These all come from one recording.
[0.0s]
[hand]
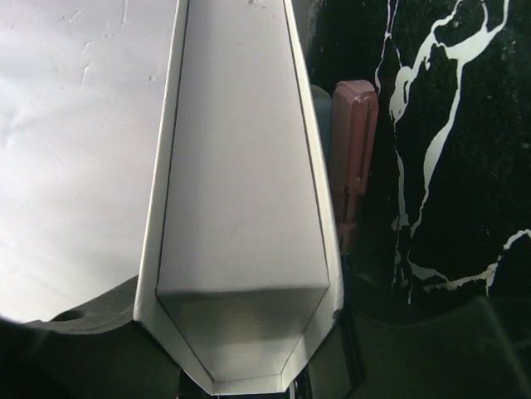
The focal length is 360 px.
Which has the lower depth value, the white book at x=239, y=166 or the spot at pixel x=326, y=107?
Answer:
The white book at x=239, y=166.
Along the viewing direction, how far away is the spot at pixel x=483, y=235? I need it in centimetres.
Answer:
10.1 centimetres.
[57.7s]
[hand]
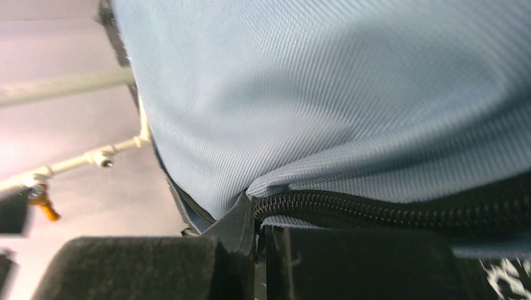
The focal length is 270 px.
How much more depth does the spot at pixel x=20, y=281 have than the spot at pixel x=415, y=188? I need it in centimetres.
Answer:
58.7 centimetres.
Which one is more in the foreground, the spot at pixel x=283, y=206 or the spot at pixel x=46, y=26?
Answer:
The spot at pixel x=283, y=206.
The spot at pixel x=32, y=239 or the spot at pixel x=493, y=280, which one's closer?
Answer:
The spot at pixel x=493, y=280.
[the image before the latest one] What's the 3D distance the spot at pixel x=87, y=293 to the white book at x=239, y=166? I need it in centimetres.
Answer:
61.7 centimetres.
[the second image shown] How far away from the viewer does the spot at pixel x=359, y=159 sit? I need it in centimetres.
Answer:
9.5 centimetres.
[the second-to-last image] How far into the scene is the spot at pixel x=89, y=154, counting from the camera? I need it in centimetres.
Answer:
50.3 centimetres.
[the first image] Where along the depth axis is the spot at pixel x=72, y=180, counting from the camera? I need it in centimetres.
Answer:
51.5 centimetres.
